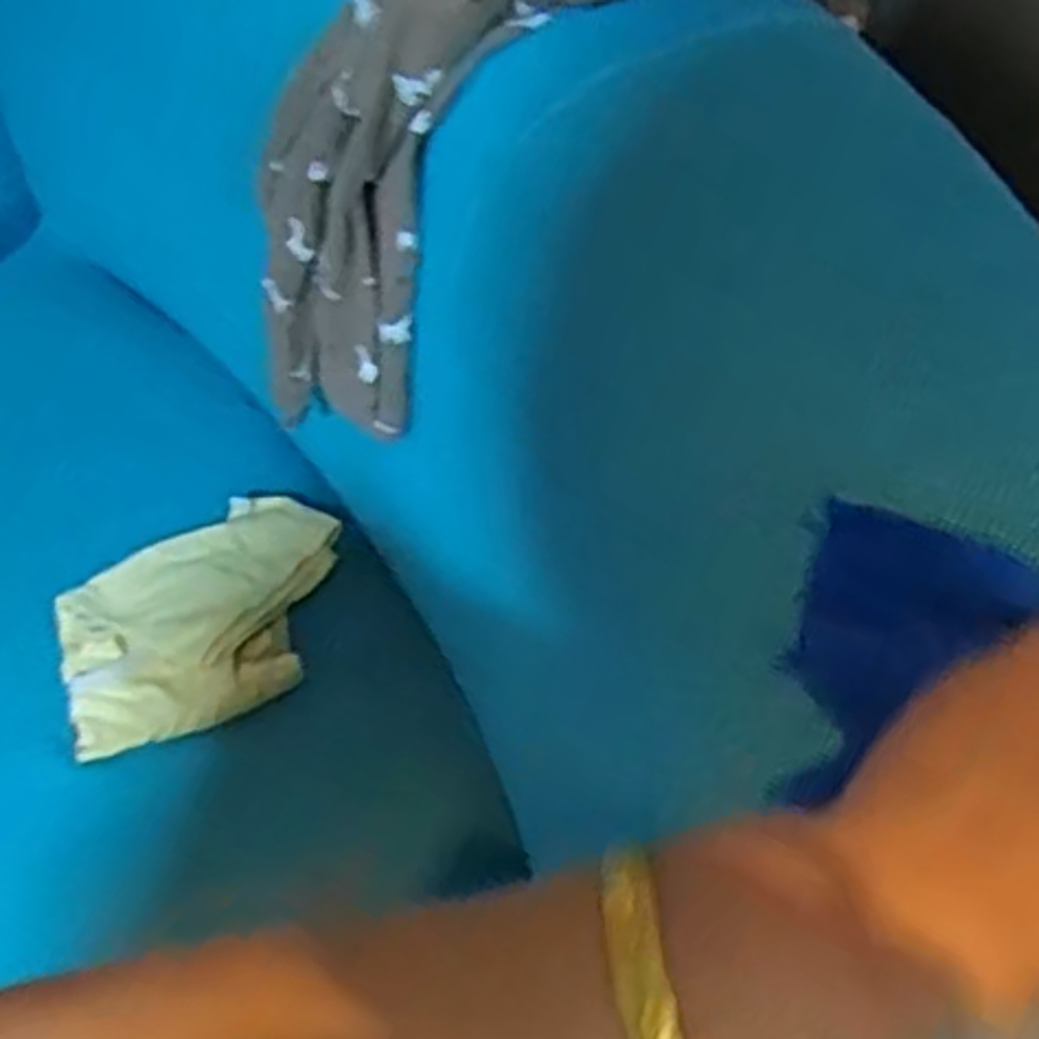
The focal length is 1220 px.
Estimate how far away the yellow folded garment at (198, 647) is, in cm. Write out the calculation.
Edge pixels: (61, 683), (342, 530)
True size: about 22.8 cm
Size in the image = sqrt((342 - 61)^2 + (683 - 530)^2) = 320 px
Distance from the camera = focal length * true size / size in the image = 1220 * 22.8 / 320 = 86.9 cm
